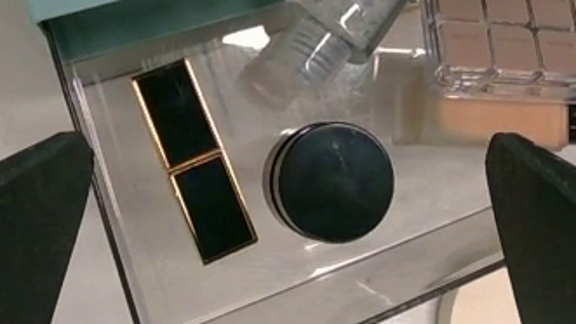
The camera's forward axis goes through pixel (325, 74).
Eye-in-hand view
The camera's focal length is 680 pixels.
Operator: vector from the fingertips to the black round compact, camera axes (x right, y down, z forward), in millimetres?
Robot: 8, 23, 105
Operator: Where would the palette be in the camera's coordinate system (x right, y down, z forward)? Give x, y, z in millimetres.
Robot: 100, -18, 282
